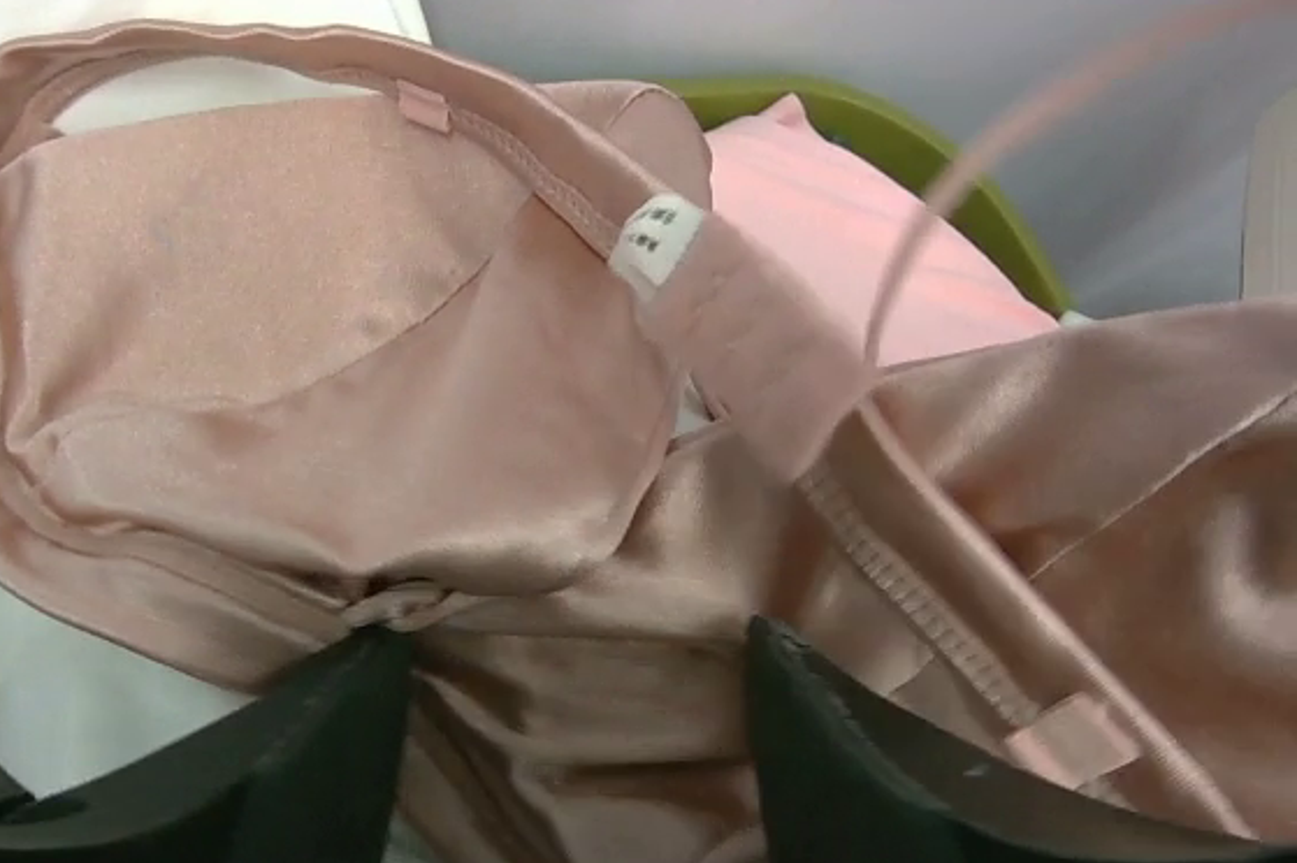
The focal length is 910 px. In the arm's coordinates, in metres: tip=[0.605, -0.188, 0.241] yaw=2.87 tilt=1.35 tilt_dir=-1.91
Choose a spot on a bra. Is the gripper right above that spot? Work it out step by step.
Bra: at (323, 360)
Spot straight below the gripper: (572, 642)
Offset right in the image ≈ -0.045 m
Offset up in the image ≈ 0.040 m
Image right, in the arm's axes = (cos(yaw), sin(yaw)) = (cos(2.87), sin(2.87)) = (-0.963, 0.268)
Image up, in the arm's axes = (-sin(yaw), cos(yaw)) = (-0.268, -0.963)
Move = offset right × image right + offset up × image up = -0.045 × (-0.963, 0.268) + 0.040 × (-0.268, -0.963) = (0.033, -0.051) m
Target = tip + move = (0.605, -0.188) + (0.033, -0.051) = (0.638, -0.239) m
Length of the move = √(0.033² + (-0.051)²) = 0.061 m
Lined up (within 0.02 m)? 0.061 ≥ 0.02, so no
